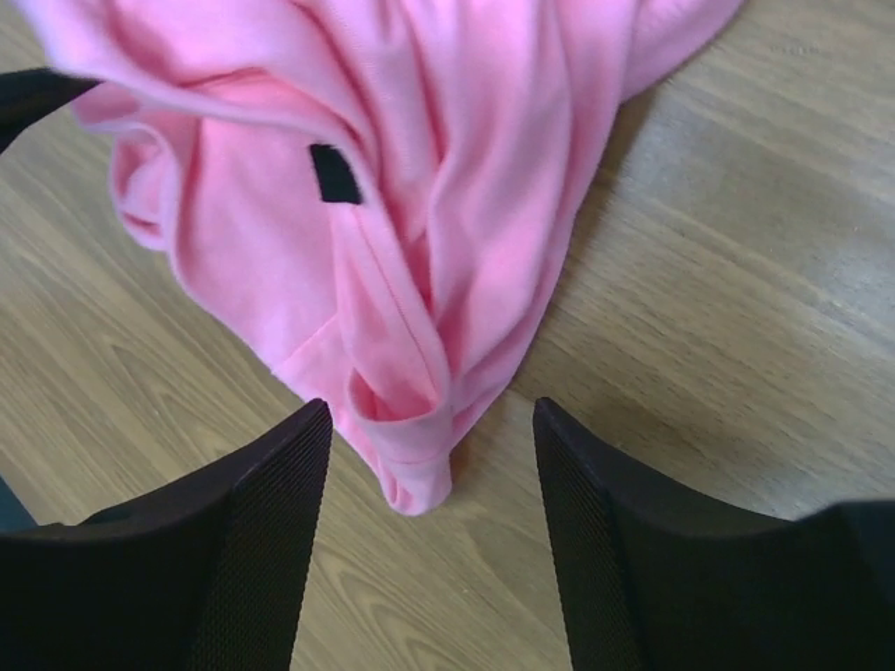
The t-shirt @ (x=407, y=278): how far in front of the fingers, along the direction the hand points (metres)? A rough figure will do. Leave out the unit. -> 0.03
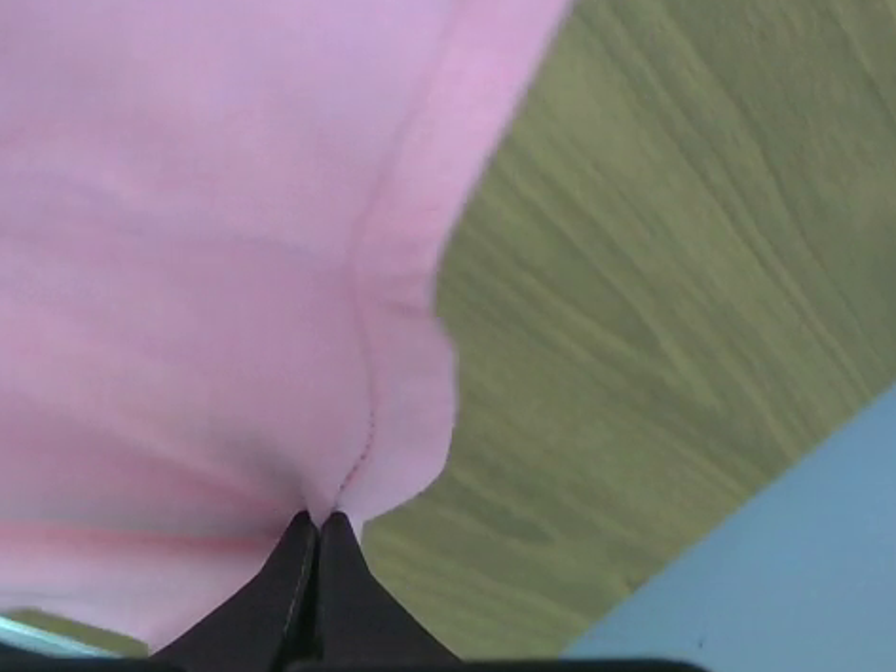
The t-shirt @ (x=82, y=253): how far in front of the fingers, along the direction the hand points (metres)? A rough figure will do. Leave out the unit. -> 0.05
